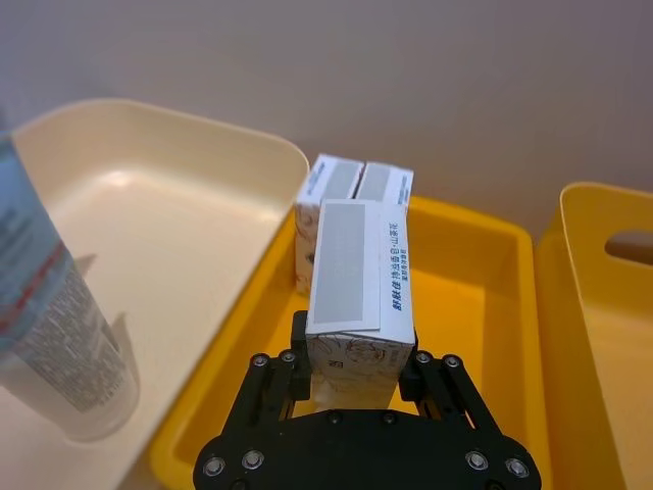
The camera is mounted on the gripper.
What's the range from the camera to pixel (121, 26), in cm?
roughly 33.6 centimetres
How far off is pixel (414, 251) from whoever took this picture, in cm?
roughly 34.9 centimetres
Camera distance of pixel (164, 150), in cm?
roughly 40.0 centimetres
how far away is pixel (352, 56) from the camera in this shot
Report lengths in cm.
roughly 29.3 centimetres
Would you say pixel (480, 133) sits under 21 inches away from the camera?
yes
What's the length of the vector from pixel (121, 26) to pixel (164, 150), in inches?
roughly 4.4 inches
